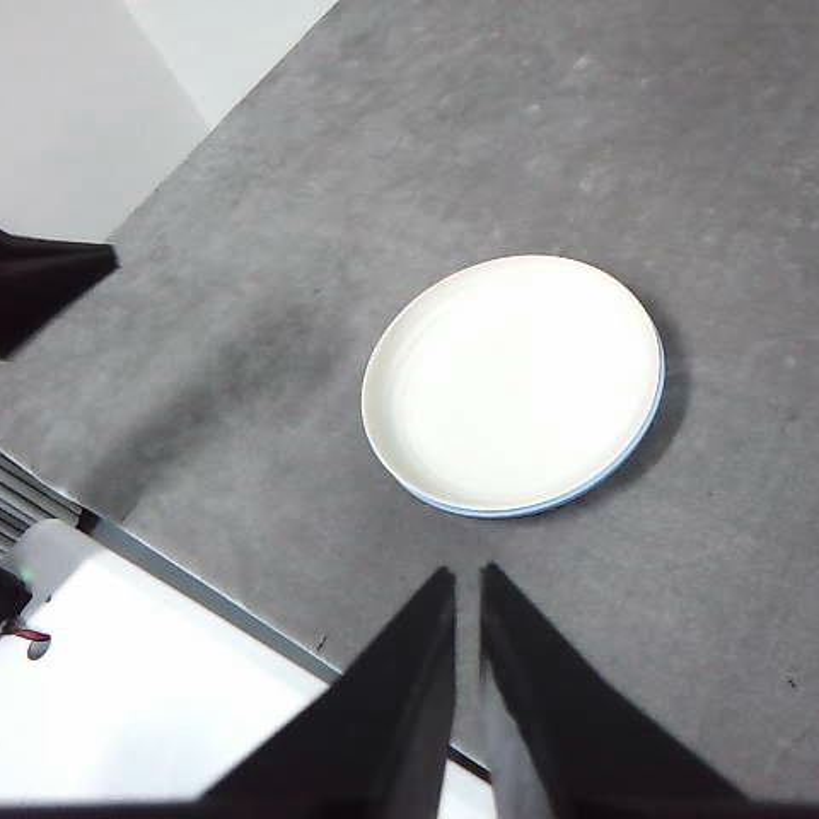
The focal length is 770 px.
Would the blue plate at (630, 446) go between two walls 120 mm apart? Answer: No
Would you mind estimating how wide the white plate at (511, 379) is? Give it in mm. Number only. Answer: 199
Farther one, the blue plate at (630, 446) or the white plate at (511, 379)? Answer: white plate
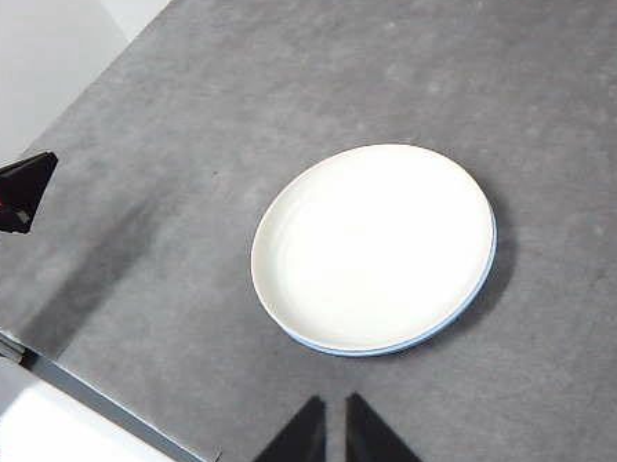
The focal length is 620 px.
Farther one, the blue plate at (457, 308) or the white plate at (373, 246)? Answer: white plate
